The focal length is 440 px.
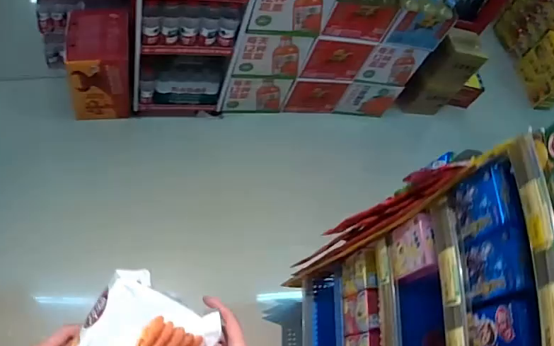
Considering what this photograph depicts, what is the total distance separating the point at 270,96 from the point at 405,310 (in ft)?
3.99

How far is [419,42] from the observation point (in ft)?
5.66

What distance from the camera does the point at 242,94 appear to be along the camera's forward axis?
1766 millimetres

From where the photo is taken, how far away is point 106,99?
1596 millimetres

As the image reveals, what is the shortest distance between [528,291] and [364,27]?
1.25 metres

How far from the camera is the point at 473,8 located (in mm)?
1881

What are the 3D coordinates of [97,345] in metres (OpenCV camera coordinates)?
(-0.189, 0.190, 0.419)

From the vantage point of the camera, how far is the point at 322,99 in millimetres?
1940

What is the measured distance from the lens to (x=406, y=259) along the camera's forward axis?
78.6 centimetres

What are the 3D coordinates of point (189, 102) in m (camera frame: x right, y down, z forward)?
(-0.345, -0.285, 1.718)

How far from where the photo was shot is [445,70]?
1.99 meters

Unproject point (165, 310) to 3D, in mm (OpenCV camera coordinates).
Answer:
(-118, 150, 449)

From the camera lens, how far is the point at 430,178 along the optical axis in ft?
2.16

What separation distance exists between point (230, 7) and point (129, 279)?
1097 mm

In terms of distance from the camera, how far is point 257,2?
1329mm

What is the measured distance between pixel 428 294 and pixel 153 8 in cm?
112.0
